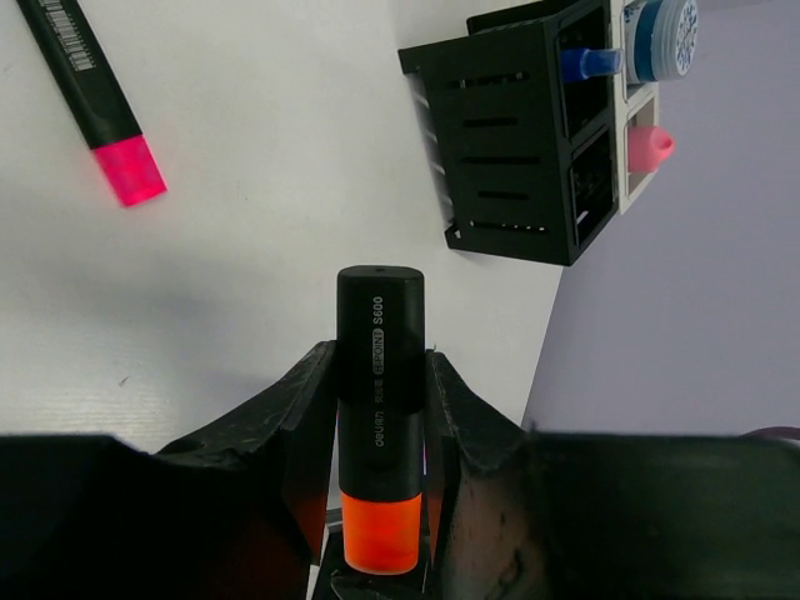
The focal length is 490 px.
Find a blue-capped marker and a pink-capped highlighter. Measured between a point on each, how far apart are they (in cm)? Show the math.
Blue-capped marker: at (586, 63), depth ≈ 35.3 cm
Pink-capped highlighter: at (94, 94), depth ≈ 23.9 cm
Difference across the image ≈ 29.4 cm
Depth difference = 35.3 - 23.9 = 11.4 cm
Distance = sqrt(difference across the image^2 + depth difference^2) = sqrt(29.4^2 + 11.4^2) = 31.5 cm
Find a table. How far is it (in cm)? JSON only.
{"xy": [274, 225], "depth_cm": 34.3}
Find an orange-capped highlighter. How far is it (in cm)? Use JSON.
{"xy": [381, 339], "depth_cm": 13.3}
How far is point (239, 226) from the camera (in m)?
0.324
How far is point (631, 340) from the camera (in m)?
0.667
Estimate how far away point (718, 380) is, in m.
0.597
